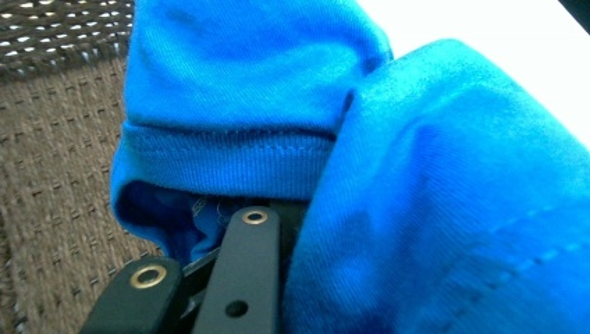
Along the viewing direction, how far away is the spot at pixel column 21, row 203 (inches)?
8.4

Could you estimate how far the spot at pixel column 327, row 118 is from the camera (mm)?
84

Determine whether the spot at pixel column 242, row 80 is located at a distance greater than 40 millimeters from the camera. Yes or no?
Yes

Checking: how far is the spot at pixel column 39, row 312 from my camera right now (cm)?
19.8

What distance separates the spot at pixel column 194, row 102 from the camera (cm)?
8.6

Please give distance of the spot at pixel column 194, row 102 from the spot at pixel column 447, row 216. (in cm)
7.1

